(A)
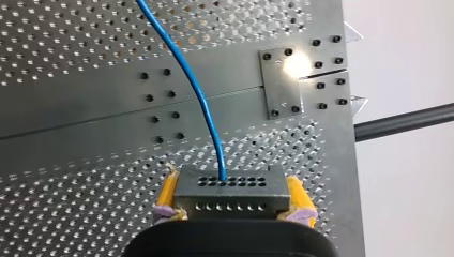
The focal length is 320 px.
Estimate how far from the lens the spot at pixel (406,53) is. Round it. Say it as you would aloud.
Forty-nine centimetres.
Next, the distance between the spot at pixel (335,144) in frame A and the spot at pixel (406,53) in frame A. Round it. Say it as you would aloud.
Eighteen centimetres.
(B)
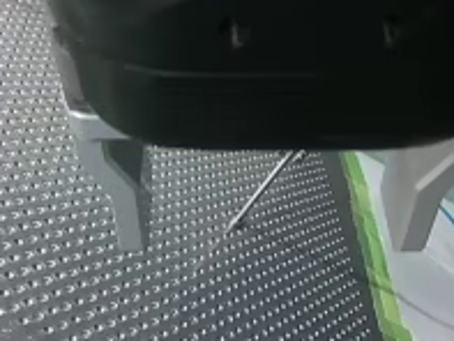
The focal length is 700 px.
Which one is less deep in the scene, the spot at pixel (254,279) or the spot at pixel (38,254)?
The spot at pixel (38,254).
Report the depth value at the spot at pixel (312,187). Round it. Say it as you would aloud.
Ninety-eight centimetres.
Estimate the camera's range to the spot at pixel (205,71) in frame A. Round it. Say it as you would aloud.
Forty-five centimetres.
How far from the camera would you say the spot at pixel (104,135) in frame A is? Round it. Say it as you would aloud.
Forty-five centimetres.
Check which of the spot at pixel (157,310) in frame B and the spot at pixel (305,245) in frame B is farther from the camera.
The spot at pixel (305,245) in frame B.
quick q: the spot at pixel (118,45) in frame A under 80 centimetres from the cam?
Yes.
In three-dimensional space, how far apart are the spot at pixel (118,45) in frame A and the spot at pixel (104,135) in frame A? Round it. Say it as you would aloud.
Twelve centimetres.
